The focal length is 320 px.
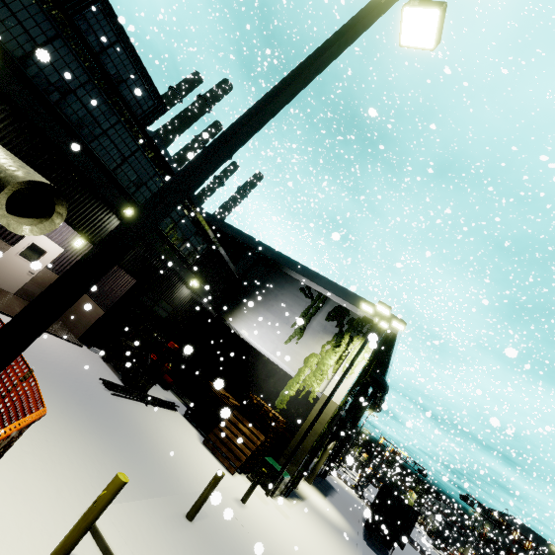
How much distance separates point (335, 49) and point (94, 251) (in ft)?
11.9

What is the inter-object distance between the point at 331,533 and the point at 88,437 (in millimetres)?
13914

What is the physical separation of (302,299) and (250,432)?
850cm

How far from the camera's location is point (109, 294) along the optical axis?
49.1 ft

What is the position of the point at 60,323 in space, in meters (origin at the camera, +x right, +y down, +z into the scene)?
(-9.53, 1.99, 14.44)

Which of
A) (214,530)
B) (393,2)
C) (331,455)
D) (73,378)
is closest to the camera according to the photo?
(393,2)

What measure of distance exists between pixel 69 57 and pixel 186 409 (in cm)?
1597

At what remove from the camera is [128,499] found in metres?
7.13

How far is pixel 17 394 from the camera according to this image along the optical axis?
5.63 metres

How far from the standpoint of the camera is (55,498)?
570 centimetres

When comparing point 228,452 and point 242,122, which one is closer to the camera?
point 242,122

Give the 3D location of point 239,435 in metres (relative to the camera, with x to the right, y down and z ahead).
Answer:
(-1.67, 7.02, 14.58)

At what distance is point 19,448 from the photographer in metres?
6.10

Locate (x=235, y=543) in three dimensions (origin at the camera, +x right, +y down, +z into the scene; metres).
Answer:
(-1.04, 6.75, 8.40)

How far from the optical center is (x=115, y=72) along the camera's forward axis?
13002 millimetres

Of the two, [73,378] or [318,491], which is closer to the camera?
[73,378]

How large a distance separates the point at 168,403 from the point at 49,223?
436 inches

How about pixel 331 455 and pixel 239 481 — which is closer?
pixel 239 481

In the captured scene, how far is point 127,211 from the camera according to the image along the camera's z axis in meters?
12.8

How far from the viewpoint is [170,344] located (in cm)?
1793

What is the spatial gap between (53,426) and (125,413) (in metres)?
3.85

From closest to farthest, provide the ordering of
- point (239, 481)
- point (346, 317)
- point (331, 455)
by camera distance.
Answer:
point (239, 481)
point (346, 317)
point (331, 455)

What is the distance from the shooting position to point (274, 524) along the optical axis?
11513 mm
